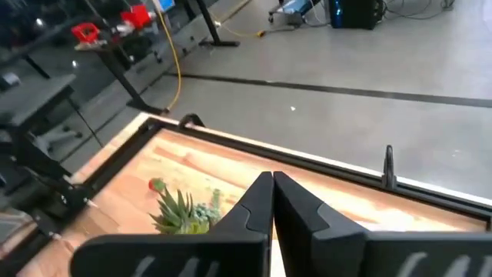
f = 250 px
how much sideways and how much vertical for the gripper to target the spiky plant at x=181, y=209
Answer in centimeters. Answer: Move 14.5 cm left and 23.5 cm down.
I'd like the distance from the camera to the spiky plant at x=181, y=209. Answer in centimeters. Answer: About 47.2 cm from the camera.
